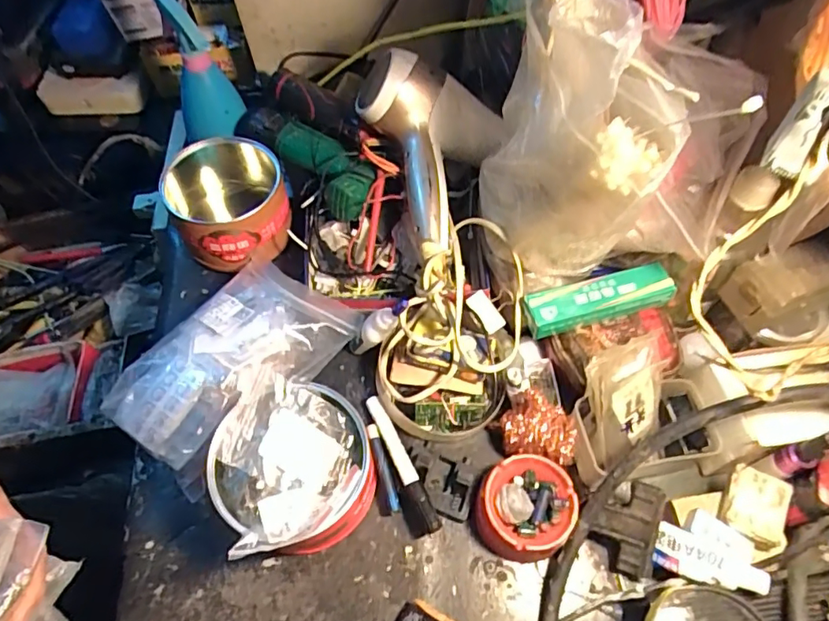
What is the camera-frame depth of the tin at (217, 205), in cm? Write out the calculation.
Opposite edges: (225, 137), (225, 272)
Real span across the view: about 15.6 cm
Span in the image = 272 - 137 = 135 px
Focal length: about 540 px
Distance from the camera = focal length * real span / span in the image = 540 * 15.6 / 135 = 62.4 cm
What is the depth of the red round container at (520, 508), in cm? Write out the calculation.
Opposite edges: (526, 454), (526, 563)
Real span across the view: about 9.6 cm
Span in the image = 563 - 454 = 109 px
Distance from the camera = focal length * real span / span in the image = 540 * 9.6 / 109 = 47.6 cm
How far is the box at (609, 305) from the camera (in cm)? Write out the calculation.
Opposite edges: (526, 319), (672, 278)
Real span across the view: about 14.5 cm
Span in the image = sqrt((672 - 526)^2 + (319 - 278)^2) = 152 px
Distance from the camera = focal length * real span / span in the image = 540 * 14.5 / 152 = 51.5 cm
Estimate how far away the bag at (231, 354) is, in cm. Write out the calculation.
Opposite edges: (137, 443), (315, 292)
Real span across the view: about 23.0 cm
Span in the image = sqrt((315 - 137)^2 + (443 - 292)^2) = 233 px
Distance from the camera = focal length * real span / span in the image = 540 * 23.0 / 233 = 53.3 cm
